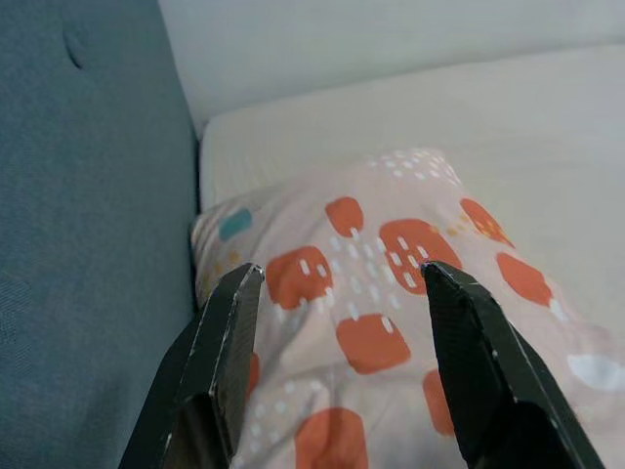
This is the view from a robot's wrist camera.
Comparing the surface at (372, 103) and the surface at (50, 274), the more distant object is the surface at (372, 103).
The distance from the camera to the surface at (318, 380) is 30.5 cm.
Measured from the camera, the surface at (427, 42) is 85.6 cm away.
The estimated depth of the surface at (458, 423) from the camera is 8.5 cm.
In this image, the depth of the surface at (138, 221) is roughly 31.6 cm.
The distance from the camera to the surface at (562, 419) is 6.3 cm.
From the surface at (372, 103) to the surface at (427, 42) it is 19.4 cm.
